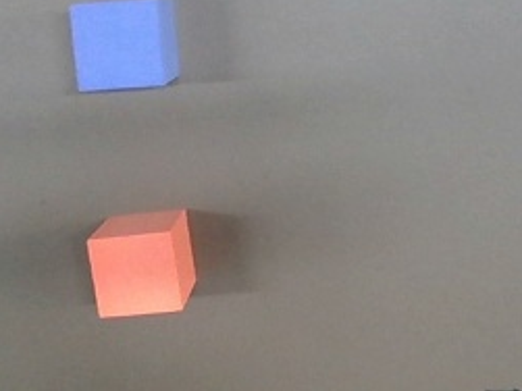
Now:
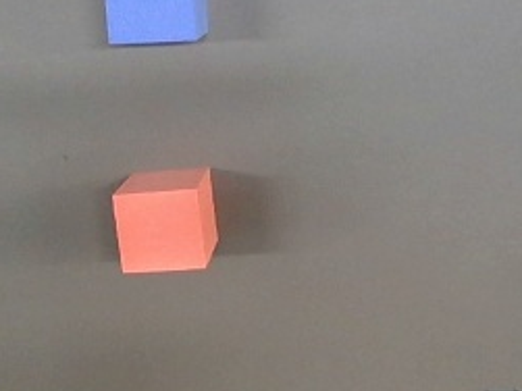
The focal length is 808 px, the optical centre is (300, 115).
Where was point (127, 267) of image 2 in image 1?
[104, 311]
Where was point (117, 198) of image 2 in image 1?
[92, 243]
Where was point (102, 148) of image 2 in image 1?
[79, 193]
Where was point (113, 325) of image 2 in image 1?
[95, 369]
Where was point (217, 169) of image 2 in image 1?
[193, 210]
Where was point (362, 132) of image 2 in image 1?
[336, 169]
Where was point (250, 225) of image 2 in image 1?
[228, 265]
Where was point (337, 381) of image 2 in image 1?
out of view
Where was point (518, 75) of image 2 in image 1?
[488, 108]
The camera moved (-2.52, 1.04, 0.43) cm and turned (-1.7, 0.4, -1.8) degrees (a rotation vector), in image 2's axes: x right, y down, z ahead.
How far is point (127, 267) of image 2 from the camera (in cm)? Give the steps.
Same point in image 1: (104, 311)
Lens distortion: small
Without the rotation = (104, 311) rotated by (1.7, -0.4, 1.8) degrees = (94, 280)
Shift in x = 94 - 127 = -33 px
Pixels from centre = 94 - 300 = -206 px
Depth = (focal length · move right - pixels from centre · move ahead) / shift = (808 · (-2.52) - (-206) · 0.43) / (-33) = (-2036.16 - (-88.58)) / (-33) = -1947.58 / (-33) = 59.0 cm
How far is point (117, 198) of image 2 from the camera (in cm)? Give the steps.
Same point in image 1: (92, 243)
Lens distortion: small
Without the rotation = (92, 243) rotated by (1.7, -0.4, 1.8) degrees = (83, 212)
Shift in x = 83 - 117 = -34 px
Pixels from centre = 83 - 300 = -217 px
Depth = (focal length · move right - pixels from centre · move ahead) / shift = (808 · (-2.52) - (-217) · 0.43) / (-34) = (-2036.16 - (-93.31)) / (-34) = -1942.85 / (-34) = 57.1 cm
